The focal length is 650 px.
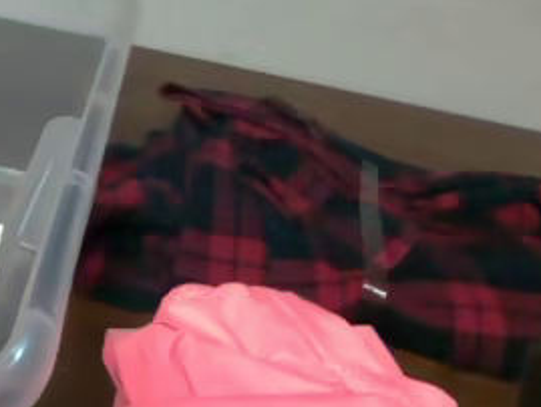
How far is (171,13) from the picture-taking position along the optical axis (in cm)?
58.6

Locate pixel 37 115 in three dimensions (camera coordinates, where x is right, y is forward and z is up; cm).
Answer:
(-13.8, 36.9, 5.1)

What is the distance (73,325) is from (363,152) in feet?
0.793

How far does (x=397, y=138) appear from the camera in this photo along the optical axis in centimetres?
59.5

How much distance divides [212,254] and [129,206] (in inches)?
2.07

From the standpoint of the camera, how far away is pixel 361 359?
31.2 centimetres

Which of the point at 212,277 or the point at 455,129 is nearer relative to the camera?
the point at 212,277

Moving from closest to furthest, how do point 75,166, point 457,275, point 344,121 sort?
1. point 75,166
2. point 457,275
3. point 344,121

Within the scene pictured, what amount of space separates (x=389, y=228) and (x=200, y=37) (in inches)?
12.06

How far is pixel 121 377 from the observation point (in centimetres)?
26.1

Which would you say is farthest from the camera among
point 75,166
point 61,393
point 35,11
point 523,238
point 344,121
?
point 344,121

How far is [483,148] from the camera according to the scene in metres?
0.633

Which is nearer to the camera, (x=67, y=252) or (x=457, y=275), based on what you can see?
(x=67, y=252)

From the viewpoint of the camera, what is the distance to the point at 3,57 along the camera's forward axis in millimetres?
345

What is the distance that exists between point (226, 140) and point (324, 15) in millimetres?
261

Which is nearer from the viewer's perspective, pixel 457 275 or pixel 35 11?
pixel 35 11

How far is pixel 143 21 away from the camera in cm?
58.7

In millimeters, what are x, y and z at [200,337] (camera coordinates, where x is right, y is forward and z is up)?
(-31, 284, -57)

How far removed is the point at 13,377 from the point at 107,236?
0.670 feet

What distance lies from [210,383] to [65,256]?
97mm

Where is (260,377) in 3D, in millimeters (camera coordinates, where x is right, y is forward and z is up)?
(-5, 274, -70)

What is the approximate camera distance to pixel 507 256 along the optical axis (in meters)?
0.409

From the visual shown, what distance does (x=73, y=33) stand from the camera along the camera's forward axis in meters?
0.343
